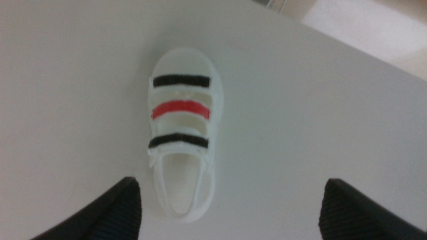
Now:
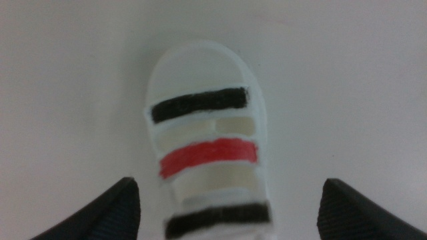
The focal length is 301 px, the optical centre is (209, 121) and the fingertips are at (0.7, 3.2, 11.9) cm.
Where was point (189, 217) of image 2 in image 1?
[163, 137]
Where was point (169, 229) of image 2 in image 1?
[150, 143]
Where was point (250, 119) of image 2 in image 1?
[210, 97]
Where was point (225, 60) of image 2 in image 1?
[202, 61]
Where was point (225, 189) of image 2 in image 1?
[187, 127]
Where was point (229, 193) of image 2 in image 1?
[188, 130]
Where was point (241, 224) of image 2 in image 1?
[191, 144]
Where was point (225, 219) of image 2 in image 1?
[183, 139]
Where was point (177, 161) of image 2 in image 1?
[163, 108]
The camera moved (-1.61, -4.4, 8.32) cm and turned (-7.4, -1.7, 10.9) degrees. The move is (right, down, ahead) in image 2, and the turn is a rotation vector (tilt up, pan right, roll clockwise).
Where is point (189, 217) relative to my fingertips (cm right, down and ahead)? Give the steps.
Match in image 1: (163, 137)
Lens distortion: small
Without the rotation = (163, 137) rotated by (7.4, 1.7, -10.9) degrees = (172, 106)
Shift in y = 106 − 217 = -111 px
Pixels from centre = 106 − 121 = -15 px
Depth = (focal length × move down − pixels from centre × move ahead) / shift = (301 × (-4.4) − (-15) × 8.32) / (-111) = (-1324.4 − (-124.8)) / (-111) = -1199.6 / (-111) = 10.8 cm
Right of the camera = (x − centre x) × depth / focal length = (189 − 209) × 10.8 / 301 = -0.7 cm
Down from the camera = (y − centre y) × depth / focal length = (217 − 121) × 10.8 / 301 = 3.4 cm
From the fingertips = (right, down, depth) − fingertips = (-0.7, 3.4, 10.8) − (0.7, 3.2, 11.9) = (-1.4, 0.2, -1.1) cm
Between the fingers? yes
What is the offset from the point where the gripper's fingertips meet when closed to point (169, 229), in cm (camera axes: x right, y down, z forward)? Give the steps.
Match in image 1: (150, 143)
Lens distortion: small
Without the rotation = (150, 143) rotated by (7.4, 1.7, -10.9) degrees = (161, 114)
Shift in y = 114 − 229 = -115 px
Pixels from centre = 114 − 121 = -7 px
Depth = (focal length × move down − pixels from centre × move ahead) / shift = (301 × (-4.4) − (-7) × 8.32) / (-115) = (-1324.4 − (-58.24)) / (-115) = -1266.16 / (-115) = 11.0 cm
Right of the camera = (x − centre x) × depth / focal length = (169 − 209) × 11.0 / 301 = -1.5 cm
Down from the camera = (y − centre y) × depth / focal length = (229 − 121) × 11.0 / 301 = 3.9 cm
From the fingertips = (right, down, depth) − fingertips = (-1.5, 3.9, 11.0) − (0.7, 3.2, 11.9) = (-2.2, 0.7, -0.9) cm
Between the fingers? maybe
